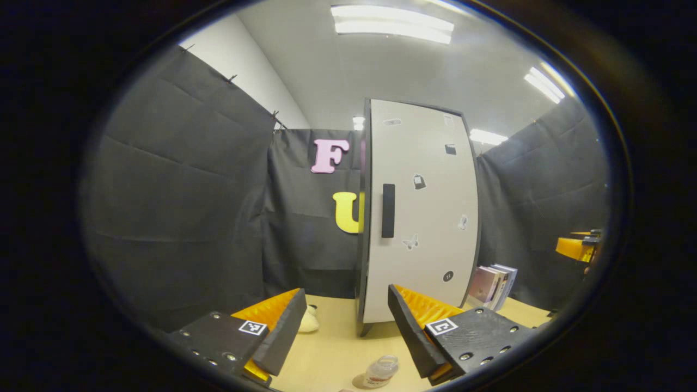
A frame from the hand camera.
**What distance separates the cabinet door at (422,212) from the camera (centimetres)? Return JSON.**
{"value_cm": 53.7}

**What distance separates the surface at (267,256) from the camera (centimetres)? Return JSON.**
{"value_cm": 115.2}

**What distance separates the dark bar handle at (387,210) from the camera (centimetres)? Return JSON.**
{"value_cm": 51.6}

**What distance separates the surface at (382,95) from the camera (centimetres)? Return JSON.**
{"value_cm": 260.7}

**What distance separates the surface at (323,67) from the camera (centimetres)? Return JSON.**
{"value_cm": 205.4}

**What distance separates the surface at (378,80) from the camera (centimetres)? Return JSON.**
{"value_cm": 224.0}

